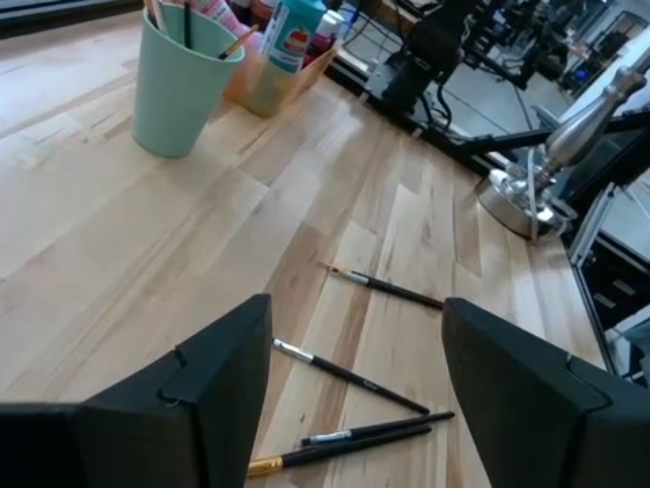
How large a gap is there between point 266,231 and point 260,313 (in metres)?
0.30

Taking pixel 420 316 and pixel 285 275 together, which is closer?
pixel 285 275

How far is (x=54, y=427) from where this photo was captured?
3.4 cm

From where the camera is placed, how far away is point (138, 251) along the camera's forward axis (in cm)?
31.1

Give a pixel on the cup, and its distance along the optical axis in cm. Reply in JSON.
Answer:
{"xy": [179, 79], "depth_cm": 33.5}

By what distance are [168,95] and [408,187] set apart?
352mm

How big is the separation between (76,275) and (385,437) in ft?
0.76

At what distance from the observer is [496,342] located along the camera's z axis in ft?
0.26

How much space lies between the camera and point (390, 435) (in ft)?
1.00

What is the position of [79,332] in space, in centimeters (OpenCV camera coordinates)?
(-14.3, 5.1, 25.1)

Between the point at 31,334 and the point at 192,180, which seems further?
the point at 192,180

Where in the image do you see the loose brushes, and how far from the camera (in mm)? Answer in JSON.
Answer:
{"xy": [354, 378], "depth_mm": 325}

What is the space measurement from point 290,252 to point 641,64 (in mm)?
552

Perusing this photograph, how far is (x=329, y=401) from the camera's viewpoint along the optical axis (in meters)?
0.30

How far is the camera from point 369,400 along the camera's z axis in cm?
32.1

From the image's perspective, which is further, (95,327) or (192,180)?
(192,180)

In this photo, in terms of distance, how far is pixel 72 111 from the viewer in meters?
0.38

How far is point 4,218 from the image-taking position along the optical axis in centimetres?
27.6

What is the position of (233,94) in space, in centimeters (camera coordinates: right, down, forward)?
(-11.0, -18.0, 52.5)
